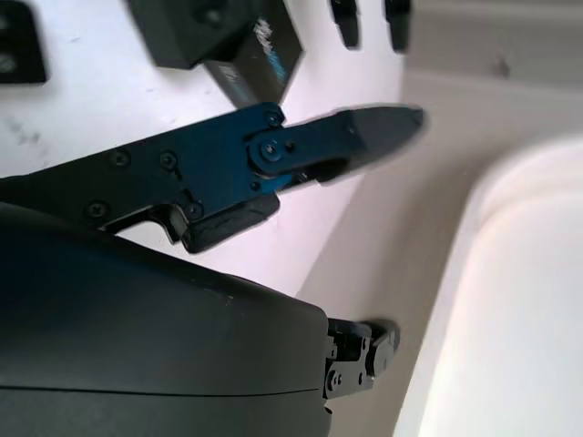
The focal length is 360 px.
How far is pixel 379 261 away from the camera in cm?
71.2

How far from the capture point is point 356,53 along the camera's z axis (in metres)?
0.581

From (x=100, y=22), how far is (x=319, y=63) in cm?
30.9

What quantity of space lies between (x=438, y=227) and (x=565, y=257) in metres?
0.235

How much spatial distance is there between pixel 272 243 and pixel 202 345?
466 millimetres

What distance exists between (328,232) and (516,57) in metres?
0.693

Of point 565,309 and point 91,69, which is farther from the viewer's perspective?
point 565,309

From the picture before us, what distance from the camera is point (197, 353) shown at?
63 millimetres

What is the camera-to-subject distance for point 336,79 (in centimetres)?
54.0

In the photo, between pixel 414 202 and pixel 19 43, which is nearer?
pixel 19 43

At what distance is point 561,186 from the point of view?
74.2 centimetres

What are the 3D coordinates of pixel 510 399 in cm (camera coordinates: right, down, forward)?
(33.7, 28.8, 56.7)

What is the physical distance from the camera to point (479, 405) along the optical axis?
570mm

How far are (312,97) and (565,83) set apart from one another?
73.0 centimetres

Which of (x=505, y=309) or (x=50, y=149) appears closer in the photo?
(x=50, y=149)

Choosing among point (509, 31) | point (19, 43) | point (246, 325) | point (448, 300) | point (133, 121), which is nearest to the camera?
point (246, 325)

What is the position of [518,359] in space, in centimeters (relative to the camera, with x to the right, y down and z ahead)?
(36.8, 23.5, 59.5)

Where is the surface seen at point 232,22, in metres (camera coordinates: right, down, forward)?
(-0.050, -0.148, 0.266)

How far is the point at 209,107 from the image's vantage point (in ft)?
1.072

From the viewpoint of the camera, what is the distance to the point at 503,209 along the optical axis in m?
0.752

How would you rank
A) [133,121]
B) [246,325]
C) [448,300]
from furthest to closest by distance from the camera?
[448,300] > [133,121] > [246,325]

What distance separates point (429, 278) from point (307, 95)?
41.4cm

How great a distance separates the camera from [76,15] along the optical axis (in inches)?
8.19
